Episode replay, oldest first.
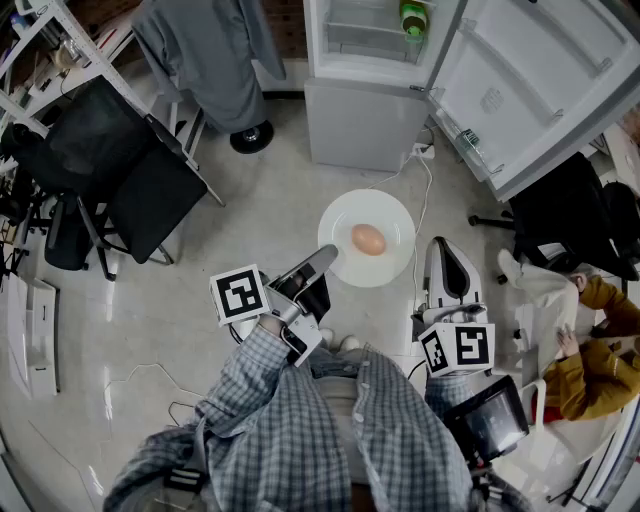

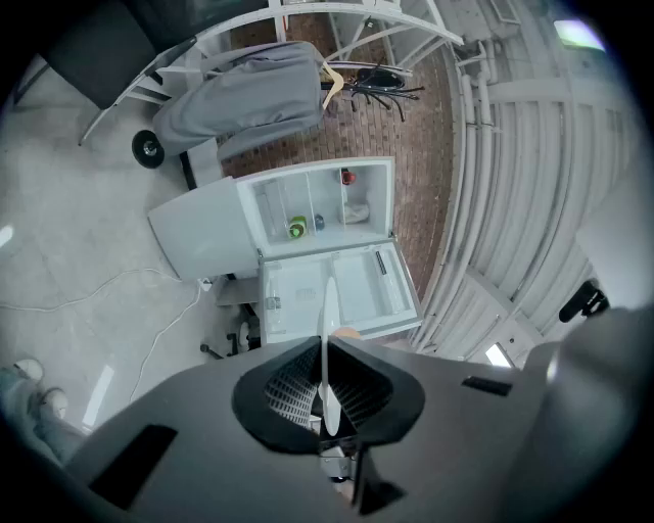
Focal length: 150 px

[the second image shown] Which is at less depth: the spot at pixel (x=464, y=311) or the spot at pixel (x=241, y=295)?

the spot at pixel (x=241, y=295)

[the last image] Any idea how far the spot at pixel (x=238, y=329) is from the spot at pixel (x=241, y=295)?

approx. 1.8ft

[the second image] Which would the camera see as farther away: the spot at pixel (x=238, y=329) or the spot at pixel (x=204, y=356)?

the spot at pixel (x=238, y=329)

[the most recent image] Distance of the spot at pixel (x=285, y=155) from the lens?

approx. 3.4ft

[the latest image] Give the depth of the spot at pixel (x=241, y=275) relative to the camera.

approx. 4.8ft

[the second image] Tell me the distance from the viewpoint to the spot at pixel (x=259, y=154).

approx. 3.3ft

